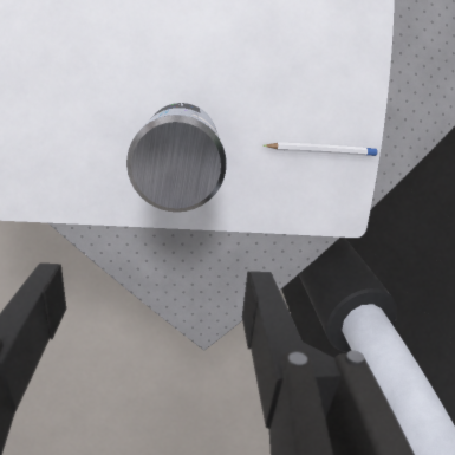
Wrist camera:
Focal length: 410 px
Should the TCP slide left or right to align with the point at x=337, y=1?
Pretty sure it's right.
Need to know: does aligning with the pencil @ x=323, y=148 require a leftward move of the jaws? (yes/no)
no
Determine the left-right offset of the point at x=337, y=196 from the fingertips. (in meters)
0.163 m right, approximately.
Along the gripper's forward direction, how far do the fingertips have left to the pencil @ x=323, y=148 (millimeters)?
Approx. 249 mm.
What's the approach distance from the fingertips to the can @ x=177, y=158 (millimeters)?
I'd say 136 mm.
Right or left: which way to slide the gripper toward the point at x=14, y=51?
The point at x=14, y=51? left.
